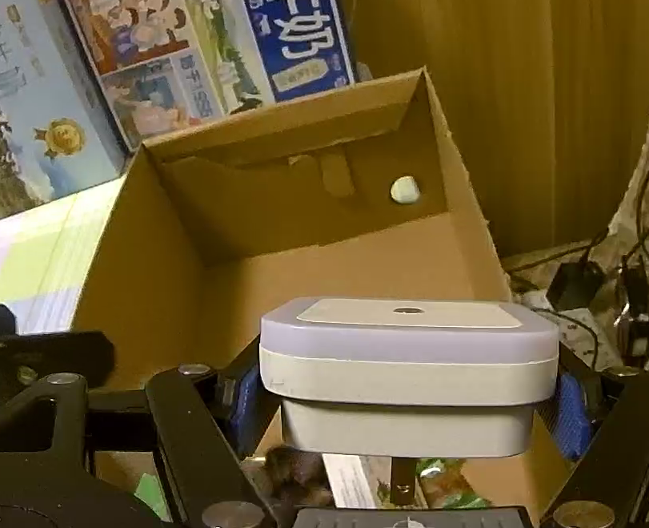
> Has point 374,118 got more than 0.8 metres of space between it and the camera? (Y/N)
N
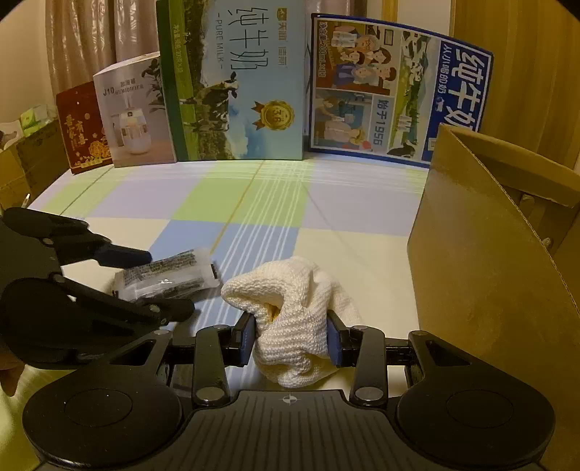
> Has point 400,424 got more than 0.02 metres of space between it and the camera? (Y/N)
Y
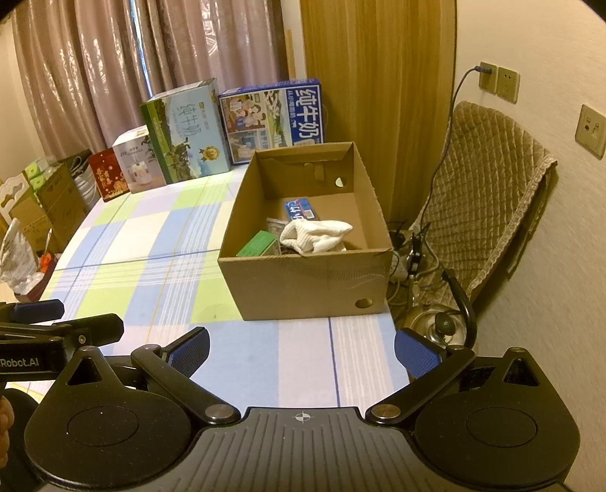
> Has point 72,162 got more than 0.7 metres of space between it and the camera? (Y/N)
Y
